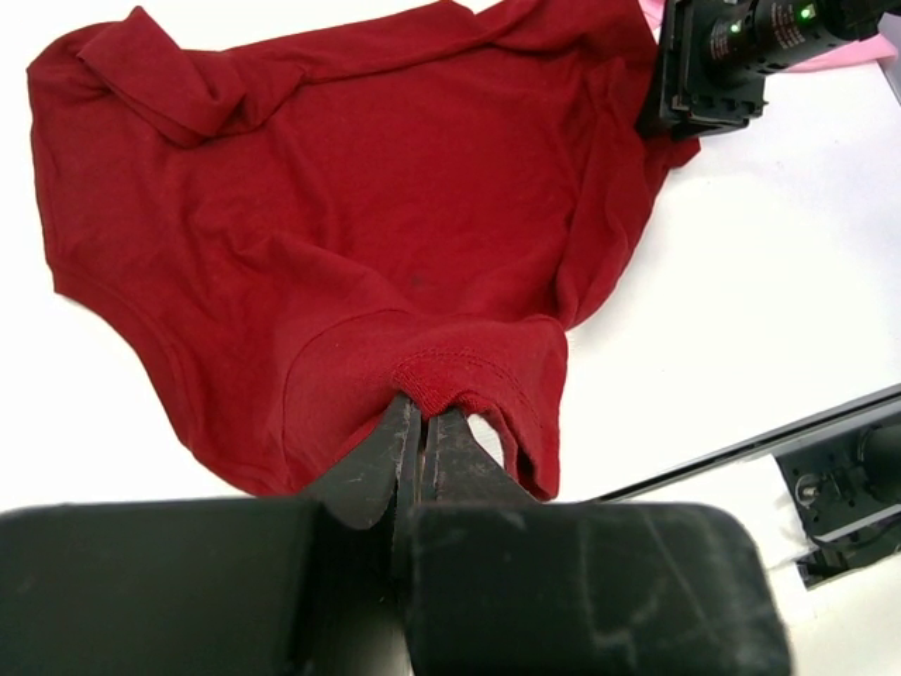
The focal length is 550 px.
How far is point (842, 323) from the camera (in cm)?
52.6
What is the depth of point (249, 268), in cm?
42.9
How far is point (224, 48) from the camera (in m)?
0.474
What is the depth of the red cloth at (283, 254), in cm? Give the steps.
Actual size ~ 45.5 cm
Endpoints: (46, 259), (634, 247)
Apparent size = sqrt((634 - 46)**2 + (259 - 247)**2) = 588 px
Depth = focal length * actual size / apparent size = 550 * 45.5 / 588 = 42.6 cm
